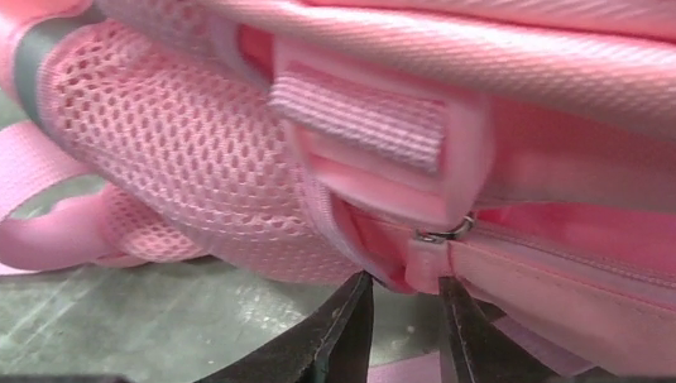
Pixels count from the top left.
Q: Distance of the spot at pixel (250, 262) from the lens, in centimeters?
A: 14.8 cm
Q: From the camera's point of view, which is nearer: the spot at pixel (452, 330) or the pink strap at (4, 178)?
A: The spot at pixel (452, 330)
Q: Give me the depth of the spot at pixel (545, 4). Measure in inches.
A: 2.5 in
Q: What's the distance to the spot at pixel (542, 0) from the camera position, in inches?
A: 2.5 in
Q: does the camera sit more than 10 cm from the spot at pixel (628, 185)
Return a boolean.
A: False
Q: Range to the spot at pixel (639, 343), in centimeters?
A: 11.3 cm
